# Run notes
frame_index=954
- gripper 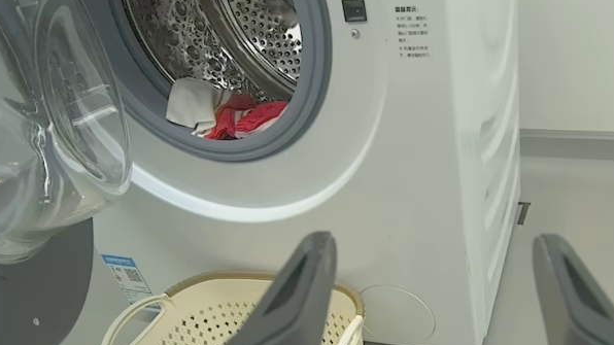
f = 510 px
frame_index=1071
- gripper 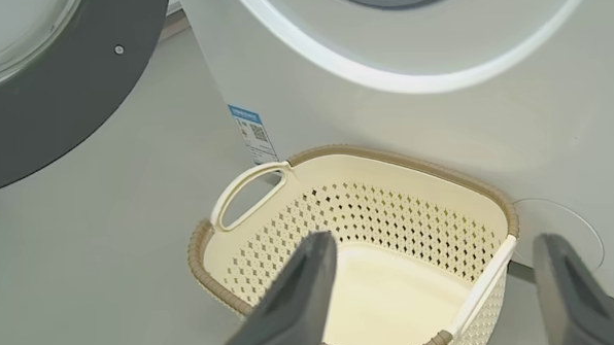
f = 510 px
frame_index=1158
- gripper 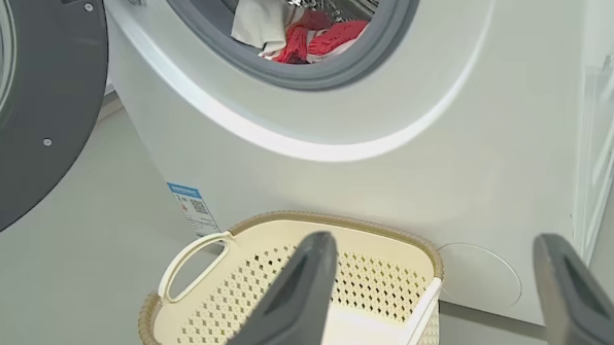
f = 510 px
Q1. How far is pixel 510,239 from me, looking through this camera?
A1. 48.7cm

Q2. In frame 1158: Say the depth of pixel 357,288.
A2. 63.4cm

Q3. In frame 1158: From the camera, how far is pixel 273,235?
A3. 63.5cm

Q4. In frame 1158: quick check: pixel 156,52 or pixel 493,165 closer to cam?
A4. pixel 493,165

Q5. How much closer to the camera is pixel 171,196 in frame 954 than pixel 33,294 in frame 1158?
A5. 19.0cm

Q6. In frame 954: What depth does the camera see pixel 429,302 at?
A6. 59.7cm

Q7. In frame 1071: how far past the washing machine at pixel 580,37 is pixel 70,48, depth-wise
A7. 14.7cm

